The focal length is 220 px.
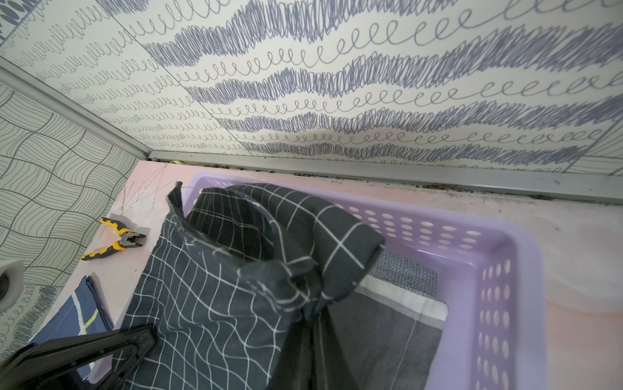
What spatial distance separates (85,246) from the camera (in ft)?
1.723

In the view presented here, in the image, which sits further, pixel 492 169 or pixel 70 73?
pixel 70 73

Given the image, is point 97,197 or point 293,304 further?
point 97,197

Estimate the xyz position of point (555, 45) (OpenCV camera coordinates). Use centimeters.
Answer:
(15.5, -8.5, 13.6)

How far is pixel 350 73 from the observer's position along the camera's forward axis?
0.194m

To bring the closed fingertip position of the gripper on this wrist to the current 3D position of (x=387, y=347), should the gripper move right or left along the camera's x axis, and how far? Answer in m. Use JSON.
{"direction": "right", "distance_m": 0.064}

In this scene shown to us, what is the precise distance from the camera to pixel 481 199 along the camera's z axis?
22.5 cm

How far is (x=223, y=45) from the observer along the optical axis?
0.691 ft

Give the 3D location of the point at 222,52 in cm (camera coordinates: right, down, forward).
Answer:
(-8.5, -12.9, 21.7)

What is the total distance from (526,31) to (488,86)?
38mm

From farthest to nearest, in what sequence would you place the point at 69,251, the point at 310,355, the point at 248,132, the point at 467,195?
the point at 69,251
the point at 248,132
the point at 467,195
the point at 310,355

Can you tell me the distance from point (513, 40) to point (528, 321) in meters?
0.158

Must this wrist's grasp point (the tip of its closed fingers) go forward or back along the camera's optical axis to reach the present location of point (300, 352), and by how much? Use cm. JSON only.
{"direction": "back", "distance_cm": 2.8}

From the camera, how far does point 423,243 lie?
208 mm

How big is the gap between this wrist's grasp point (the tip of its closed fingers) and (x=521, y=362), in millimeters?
114

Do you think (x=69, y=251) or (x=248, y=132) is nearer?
(x=248, y=132)

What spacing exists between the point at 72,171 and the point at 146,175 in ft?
0.504

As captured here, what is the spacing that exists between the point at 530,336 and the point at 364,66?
0.195 meters

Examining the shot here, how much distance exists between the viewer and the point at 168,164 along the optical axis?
1.612 ft

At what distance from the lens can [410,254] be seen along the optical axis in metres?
0.226

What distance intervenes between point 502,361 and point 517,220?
0.132 m

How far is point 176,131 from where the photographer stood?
16.76 inches

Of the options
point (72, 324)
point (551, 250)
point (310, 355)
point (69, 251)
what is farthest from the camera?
point (69, 251)

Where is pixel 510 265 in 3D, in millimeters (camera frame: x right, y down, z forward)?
(126, 43, 136)

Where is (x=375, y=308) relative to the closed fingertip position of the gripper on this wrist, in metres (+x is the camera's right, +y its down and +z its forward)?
(0.057, 0.044, 0.093)

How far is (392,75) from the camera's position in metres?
0.183

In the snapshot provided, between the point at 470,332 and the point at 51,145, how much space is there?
0.760 metres
